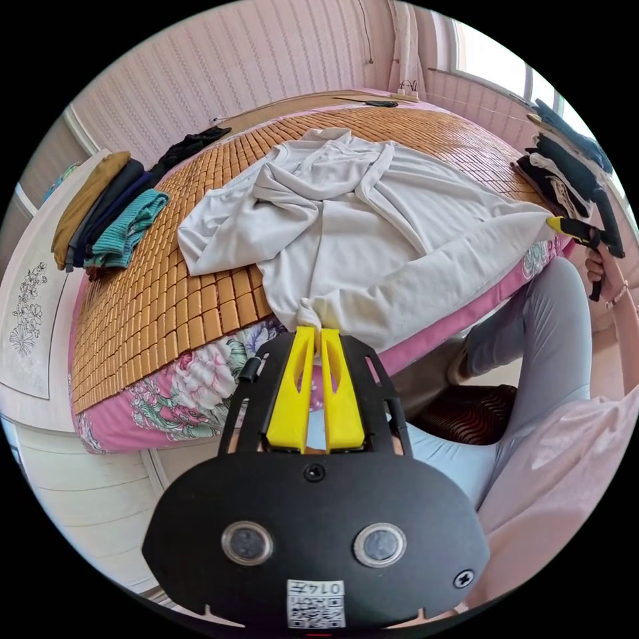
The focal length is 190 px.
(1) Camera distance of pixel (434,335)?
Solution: Roughly 21.8 centimeters.
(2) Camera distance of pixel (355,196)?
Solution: Roughly 25.2 centimeters.
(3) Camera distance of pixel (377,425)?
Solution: Roughly 6.5 centimeters.
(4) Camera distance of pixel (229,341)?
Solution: Roughly 22.0 centimeters.
